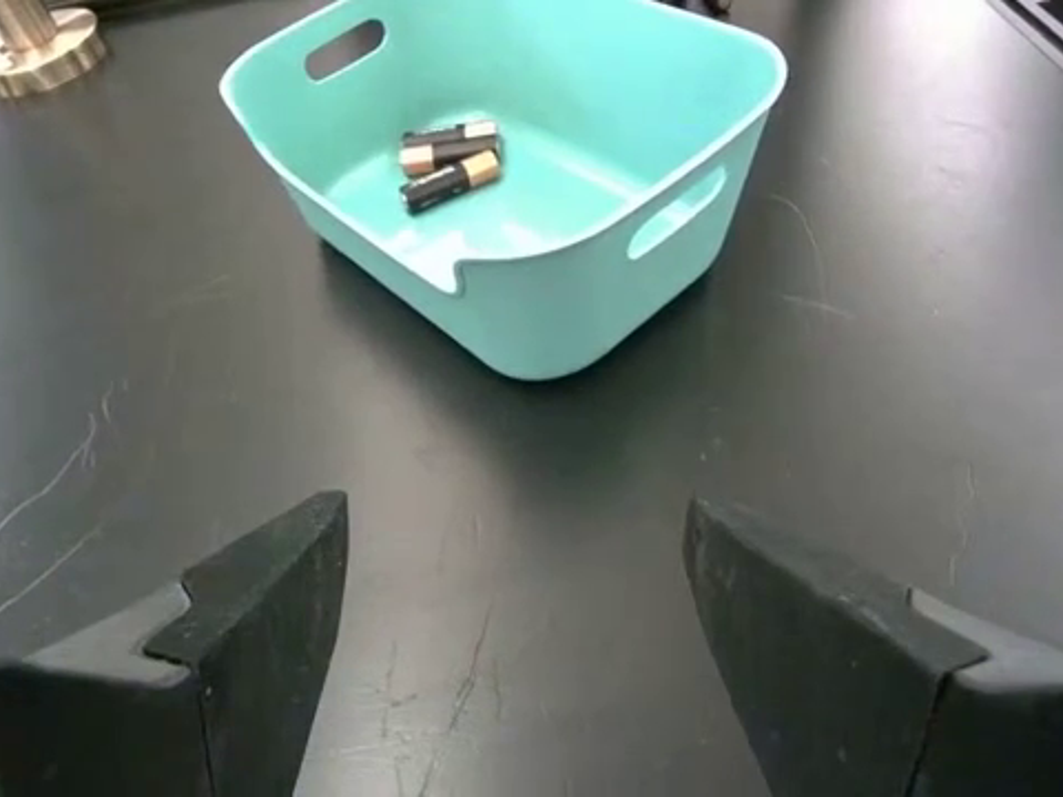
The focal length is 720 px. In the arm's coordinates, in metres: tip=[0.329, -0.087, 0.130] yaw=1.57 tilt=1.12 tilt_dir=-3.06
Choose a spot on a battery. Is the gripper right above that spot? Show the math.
Battery: at (459, 178)
Where the gripper would land: (568, 792)
Error right in the picture ≈ -0.024 m
Error up in the picture ≈ 0.296 m
Picture right, in the arm's axes = (cos(yaw), sin(yaw)) = (cos(1.57), sin(1.57)) = (0.001, 1.000)
Picture up, in the arm's axes = (-sin(yaw), cos(yaw)) = (-1.000, 0.001)
Move = error right · picture right + error up · picture up = -0.024 · (0.001, 1.000) + 0.296 · (-1.000, 0.001) = (-0.296, -0.024) m
Goal = tip + move = (0.329, -0.087) + (-0.296, -0.024) = (0.033, -0.111) m
Length of the move = √((-0.296)² + (-0.024)²) = 0.297 m
Lined up (within 0.02 m)? 0.297 ≥ 0.02, so no
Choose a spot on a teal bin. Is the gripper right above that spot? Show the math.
Teal bin: at (627, 89)
Where the gripper would land: (568, 792)
Error right in the picture ≈ 0.065 m
Error up in the picture ≈ 0.294 m
Picture right, in the arm's axes = (cos(yaw), sin(yaw)) = (cos(1.57), sin(1.57)) = (0.001, 1.000)
Picture up, in the arm's axes = (-sin(yaw), cos(yaw)) = (-1.000, 0.001)
Move = error right · picture right + error up · picture up = 0.065 · (0.001, 1.000) + 0.294 · (-1.000, 0.001) = (-0.294, 0.065) m
Goal = tip + move = (0.329, -0.087) + (-0.294, 0.065) = (0.035, -0.022) m
Length of the move = √((-0.294)² + 0.065²) = 0.301 m
Lined up (within 0.02 m)? 0.301 ≥ 0.02, so no
